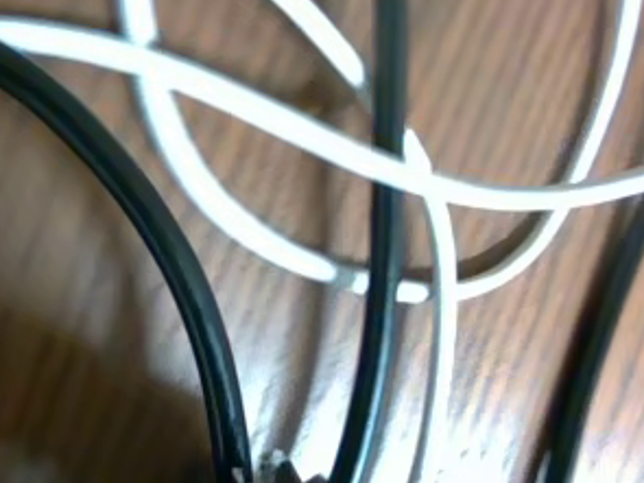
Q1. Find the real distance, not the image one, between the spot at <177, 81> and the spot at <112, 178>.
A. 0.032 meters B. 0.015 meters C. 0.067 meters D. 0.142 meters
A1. B.

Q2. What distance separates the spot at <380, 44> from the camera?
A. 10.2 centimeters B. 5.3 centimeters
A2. A.

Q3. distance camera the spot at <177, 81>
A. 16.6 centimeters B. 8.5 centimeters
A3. B.

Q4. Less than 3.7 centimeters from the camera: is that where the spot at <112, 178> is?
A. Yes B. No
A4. B.

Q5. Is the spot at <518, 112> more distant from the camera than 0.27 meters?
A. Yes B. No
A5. B.

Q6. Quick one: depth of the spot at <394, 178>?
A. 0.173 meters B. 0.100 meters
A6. B.

